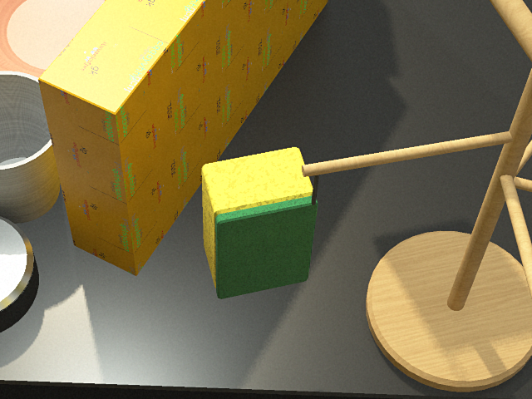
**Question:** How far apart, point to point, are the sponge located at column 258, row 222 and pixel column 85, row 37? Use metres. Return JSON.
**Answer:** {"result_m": 0.159}

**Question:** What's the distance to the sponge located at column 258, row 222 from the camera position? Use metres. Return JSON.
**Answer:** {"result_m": 0.595}

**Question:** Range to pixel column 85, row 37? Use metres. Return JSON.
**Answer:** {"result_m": 0.646}

